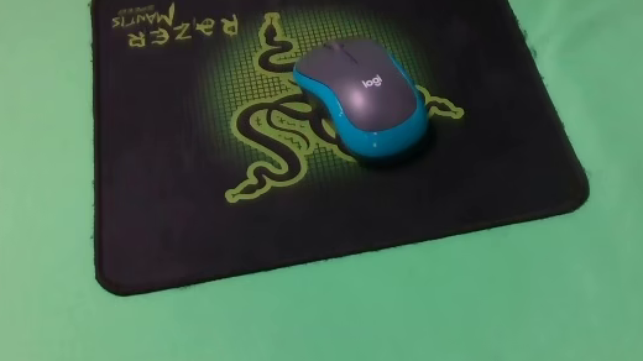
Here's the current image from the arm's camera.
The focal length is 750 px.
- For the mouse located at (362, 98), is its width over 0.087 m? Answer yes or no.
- No
